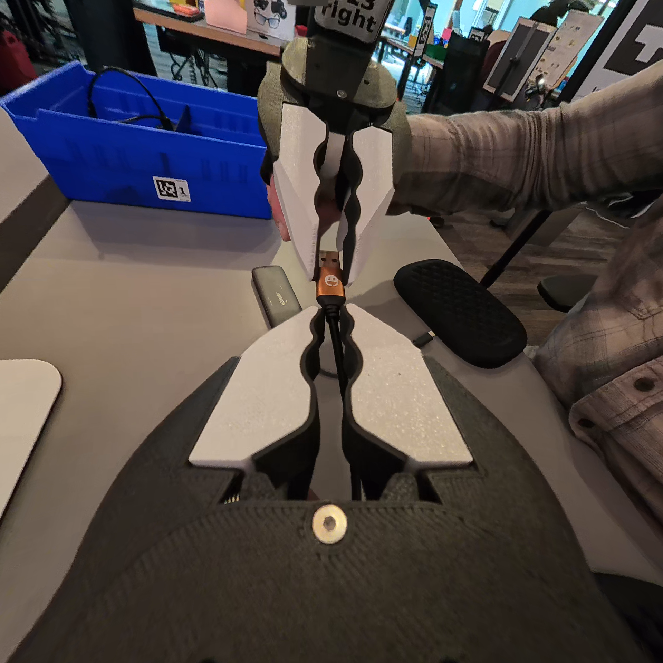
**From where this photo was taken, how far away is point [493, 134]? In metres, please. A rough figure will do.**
~0.30 m

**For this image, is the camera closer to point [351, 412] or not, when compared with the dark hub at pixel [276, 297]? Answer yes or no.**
yes

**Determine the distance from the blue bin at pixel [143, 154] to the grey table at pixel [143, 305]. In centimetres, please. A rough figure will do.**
~19 cm

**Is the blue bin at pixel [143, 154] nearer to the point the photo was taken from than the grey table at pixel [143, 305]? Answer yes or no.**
no

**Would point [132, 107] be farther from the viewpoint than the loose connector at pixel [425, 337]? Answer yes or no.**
yes

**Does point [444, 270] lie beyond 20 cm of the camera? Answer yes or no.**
yes

